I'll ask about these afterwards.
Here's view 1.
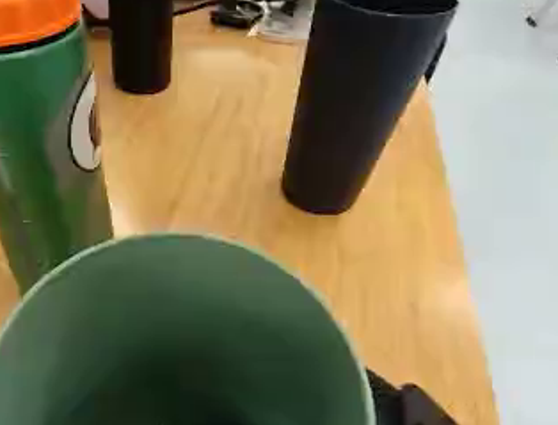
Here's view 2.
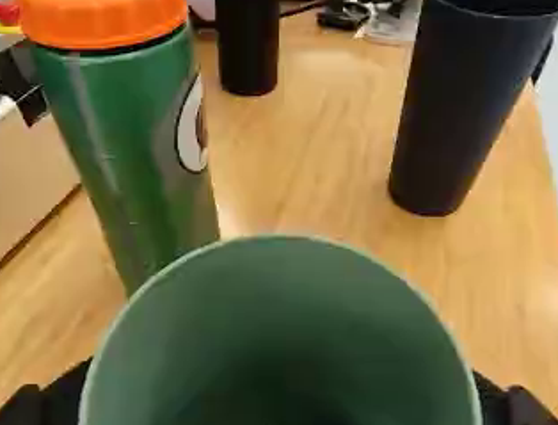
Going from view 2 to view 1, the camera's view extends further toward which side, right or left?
Right.
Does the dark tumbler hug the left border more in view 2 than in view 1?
No.
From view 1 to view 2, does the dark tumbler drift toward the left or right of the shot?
Right.
